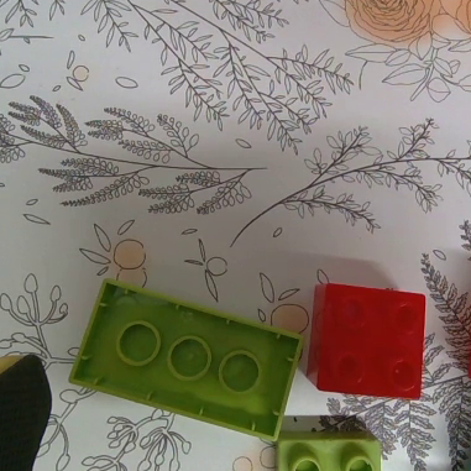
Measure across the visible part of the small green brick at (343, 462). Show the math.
Actual size ≈ 3.2 cm
Opposite edges: (276, 462), (381, 462)
Size in pixels = 381 - 276 = 105 px
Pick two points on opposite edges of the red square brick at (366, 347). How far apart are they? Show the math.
Actual size ≈ 3.1 cm
Opposite edges: (362, 394), (372, 289)
Size in pixels = sqrt((372 - 362)^2 + (394 - 289)^2) = 105 px
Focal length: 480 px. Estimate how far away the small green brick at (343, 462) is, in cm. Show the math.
Distance from the camera = focal length * actual size / size in pixels = 480 * 3.2 / 105 = 14.6 cm
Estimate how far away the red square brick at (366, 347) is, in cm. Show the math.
Distance from the camera = focal length * actual size / size in pixels = 480 * 3.1 / 105 = 14.2 cm
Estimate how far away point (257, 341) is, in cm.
15.0
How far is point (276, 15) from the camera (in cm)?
18.3
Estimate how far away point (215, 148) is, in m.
0.171
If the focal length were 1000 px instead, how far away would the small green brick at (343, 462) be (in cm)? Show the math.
Distance from the camera = focal length * actual size / size in pixels = 1000 * 3.2 / 105 = 30.5 cm
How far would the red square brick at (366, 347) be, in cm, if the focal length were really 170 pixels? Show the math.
Distance from the camera = focal length * actual size / size in pixels = 170 * 3.1 / 105 = 5.0 cm
